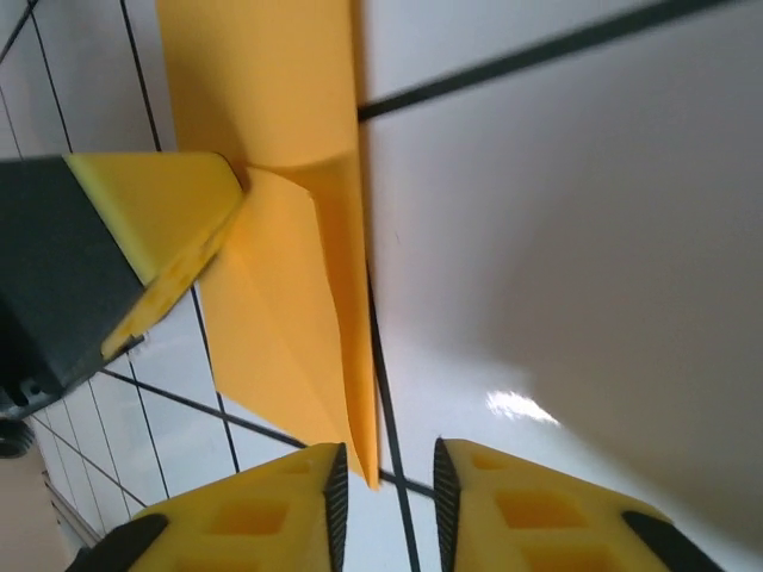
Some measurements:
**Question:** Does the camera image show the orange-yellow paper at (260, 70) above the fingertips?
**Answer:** yes

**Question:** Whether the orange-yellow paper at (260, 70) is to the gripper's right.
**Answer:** no

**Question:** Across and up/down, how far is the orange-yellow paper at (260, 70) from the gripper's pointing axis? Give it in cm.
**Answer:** left: 3.6 centimeters and up: 6.9 centimeters

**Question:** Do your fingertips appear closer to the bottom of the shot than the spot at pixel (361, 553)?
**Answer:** no

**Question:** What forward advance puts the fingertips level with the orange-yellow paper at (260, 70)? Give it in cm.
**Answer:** approximately 7.5 centimeters

